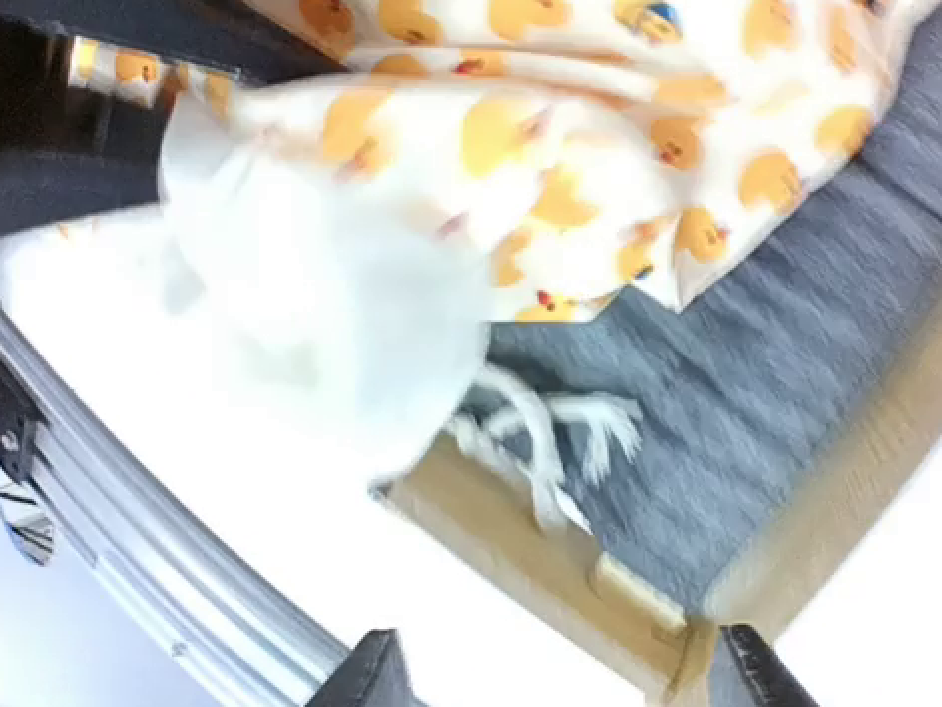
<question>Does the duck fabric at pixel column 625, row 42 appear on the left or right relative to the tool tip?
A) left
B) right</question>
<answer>B</answer>
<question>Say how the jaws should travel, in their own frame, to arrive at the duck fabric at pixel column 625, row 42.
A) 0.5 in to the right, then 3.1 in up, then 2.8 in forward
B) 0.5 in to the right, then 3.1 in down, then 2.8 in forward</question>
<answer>A</answer>
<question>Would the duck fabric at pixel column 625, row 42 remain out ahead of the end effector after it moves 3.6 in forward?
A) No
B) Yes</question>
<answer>A</answer>
